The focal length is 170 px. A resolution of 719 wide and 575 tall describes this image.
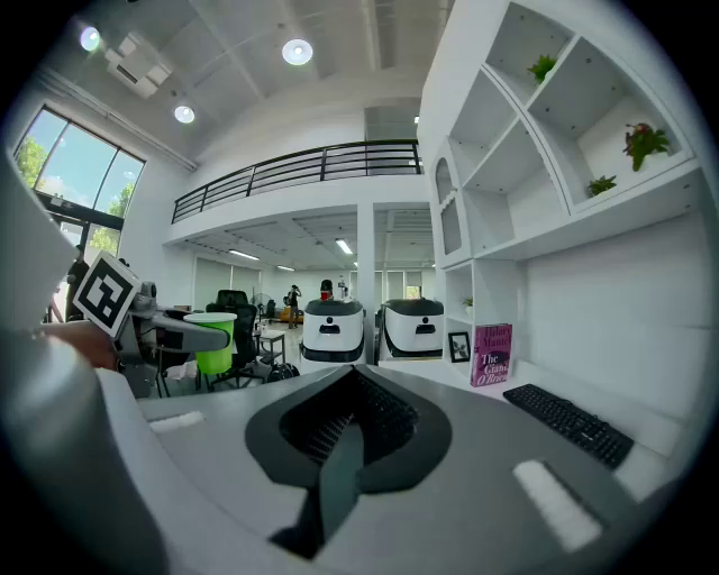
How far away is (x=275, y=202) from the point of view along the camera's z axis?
234.9 centimetres

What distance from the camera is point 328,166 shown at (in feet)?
8.044

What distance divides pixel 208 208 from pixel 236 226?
116.2 centimetres

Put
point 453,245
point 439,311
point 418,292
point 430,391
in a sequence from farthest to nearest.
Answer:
1. point 418,292
2. point 439,311
3. point 453,245
4. point 430,391

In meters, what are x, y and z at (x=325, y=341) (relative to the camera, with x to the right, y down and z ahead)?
(-0.266, 0.470, 1.304)

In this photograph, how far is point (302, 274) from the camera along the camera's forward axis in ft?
17.503

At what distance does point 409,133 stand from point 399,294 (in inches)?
161.62

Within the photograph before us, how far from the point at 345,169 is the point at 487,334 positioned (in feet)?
9.335

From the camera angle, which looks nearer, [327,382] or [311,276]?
[327,382]

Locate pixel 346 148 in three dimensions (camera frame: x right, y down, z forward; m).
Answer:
(-0.202, -2.274, 2.435)

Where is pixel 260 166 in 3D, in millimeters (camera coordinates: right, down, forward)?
(-1890, -2239, 2622)

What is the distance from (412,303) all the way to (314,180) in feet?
8.018

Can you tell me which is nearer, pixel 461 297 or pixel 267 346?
pixel 461 297

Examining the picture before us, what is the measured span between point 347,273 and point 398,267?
5.106 ft

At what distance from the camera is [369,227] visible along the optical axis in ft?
6.915

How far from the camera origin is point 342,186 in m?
2.195

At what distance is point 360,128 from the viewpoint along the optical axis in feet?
8.184

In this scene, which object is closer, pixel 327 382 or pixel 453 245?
pixel 327 382

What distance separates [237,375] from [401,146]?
4033mm

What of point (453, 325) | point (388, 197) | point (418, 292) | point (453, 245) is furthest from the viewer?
point (418, 292)

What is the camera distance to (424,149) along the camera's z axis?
6.073ft

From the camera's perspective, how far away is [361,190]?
215.4 centimetres

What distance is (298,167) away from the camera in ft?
8.203
